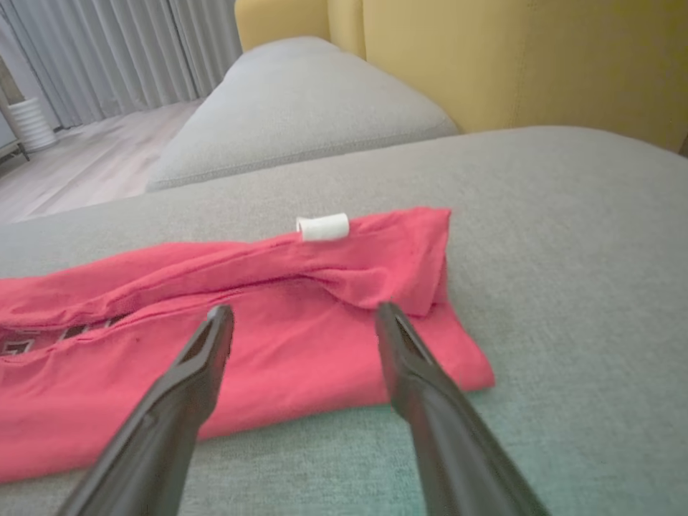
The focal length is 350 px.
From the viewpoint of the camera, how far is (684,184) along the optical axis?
11.08 inches

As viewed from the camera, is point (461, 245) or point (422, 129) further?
point (422, 129)

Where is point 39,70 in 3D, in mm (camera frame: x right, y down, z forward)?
(-2735, -1714, 2925)

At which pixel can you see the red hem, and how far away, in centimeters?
(341, 357), 16.1 centimeters

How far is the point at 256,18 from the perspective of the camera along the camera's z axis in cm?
239.7

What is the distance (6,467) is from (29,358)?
0.191 ft

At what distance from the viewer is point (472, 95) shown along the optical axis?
1.987 ft

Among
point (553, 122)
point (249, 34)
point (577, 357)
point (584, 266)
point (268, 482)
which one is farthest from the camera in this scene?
point (249, 34)

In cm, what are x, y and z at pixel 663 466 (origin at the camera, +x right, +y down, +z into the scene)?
(11.0, 7.2, 12.4)

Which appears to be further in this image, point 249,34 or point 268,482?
point 249,34

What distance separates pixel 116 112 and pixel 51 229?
3.737 meters

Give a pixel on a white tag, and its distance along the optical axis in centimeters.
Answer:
(324, 227), 18.4 centimeters

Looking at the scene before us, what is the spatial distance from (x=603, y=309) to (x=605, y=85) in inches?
18.67

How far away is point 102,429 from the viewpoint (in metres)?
0.135

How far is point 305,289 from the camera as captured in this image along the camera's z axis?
189 millimetres

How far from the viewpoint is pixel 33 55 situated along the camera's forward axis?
9.354 ft

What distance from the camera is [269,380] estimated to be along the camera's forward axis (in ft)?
0.499

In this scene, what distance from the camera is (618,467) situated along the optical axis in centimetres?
12.6

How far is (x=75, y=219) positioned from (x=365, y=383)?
1.202 ft
